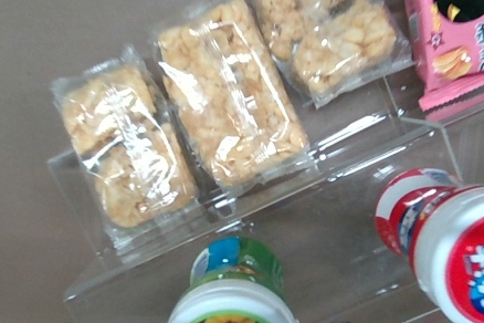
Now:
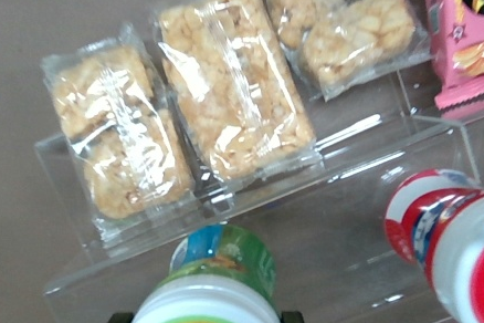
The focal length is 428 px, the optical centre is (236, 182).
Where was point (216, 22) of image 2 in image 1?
[211, 40]
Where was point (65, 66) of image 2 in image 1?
[73, 88]
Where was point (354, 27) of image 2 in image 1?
[339, 39]
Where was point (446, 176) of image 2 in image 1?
[429, 175]
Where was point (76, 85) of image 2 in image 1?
[84, 106]
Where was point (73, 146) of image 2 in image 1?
[84, 162]
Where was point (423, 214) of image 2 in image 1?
[407, 211]
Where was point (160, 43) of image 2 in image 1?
[160, 62]
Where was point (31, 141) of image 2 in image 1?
[43, 158]
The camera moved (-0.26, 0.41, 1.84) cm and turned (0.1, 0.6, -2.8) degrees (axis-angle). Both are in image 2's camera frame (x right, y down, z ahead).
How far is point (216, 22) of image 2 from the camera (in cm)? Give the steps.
Match in image 1: (211, 40)
Lens distortion: small
Corrected for the turn = (211, 40) rotated by (-0.1, -0.6, 2.8) degrees = (213, 40)
Parallax in y = 40 - 22 = 18 px
Pixels from centre = 40 - 182 = -142 px
Depth = (focal length * move down - pixels from centre * move ahead) / parallax = (428 * 0.41 - (-142) * 1.84) / 18 = (175.48 - (-261.28)) / 18 = 436.76 / 18 = 24.3 cm
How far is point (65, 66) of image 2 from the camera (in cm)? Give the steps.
Match in image 1: (73, 88)
Lens distortion: small
Corrected for the turn = (73, 88) rotated by (-0.1, -0.6, 2.8) degrees = (73, 80)
Parallax in y = 80 - 66 = 14 px
Pixels from centre = 80 - 182 = -102 px
Depth = (focal length * move down - pixels from centre * move ahead) / parallax = (428 * 0.41 - (-102) * 1.84) / 14 = (175.48 - (-187.68)) / 14 = 363.16 / 14 = 25.9 cm
